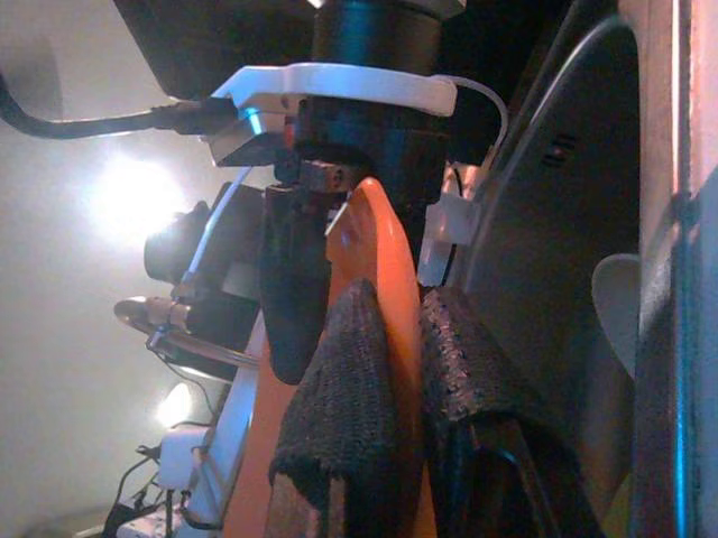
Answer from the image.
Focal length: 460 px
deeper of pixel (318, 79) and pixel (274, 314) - pixel (274, 314)
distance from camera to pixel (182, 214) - 31.5 in
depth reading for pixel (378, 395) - 2.5 in
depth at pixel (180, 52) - 22.0 in
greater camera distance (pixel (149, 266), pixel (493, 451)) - pixel (149, 266)
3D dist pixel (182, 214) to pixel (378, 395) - 32.0 in
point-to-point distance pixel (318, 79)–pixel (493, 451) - 4.7 in
